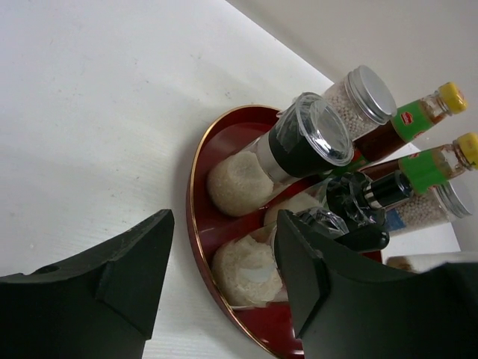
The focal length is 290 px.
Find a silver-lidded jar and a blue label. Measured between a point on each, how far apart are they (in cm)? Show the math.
Silver-lidded jar: at (361, 97), depth ≈ 25.4 cm
Blue label: at (393, 224), depth ≈ 33.5 cm
Gap in the image plane ≈ 14.3 cm
Depth gap = 33.5 − 25.4 = 8.1 cm
Total distance = √(gap in the image plane² + depth gap²) = √(14.3² + 8.1²) = 16.4 cm
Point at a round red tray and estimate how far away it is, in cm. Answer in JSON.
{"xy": [267, 325], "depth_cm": 27.5}
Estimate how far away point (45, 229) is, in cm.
20.3
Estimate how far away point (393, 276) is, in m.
0.064
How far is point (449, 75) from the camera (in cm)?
61.2
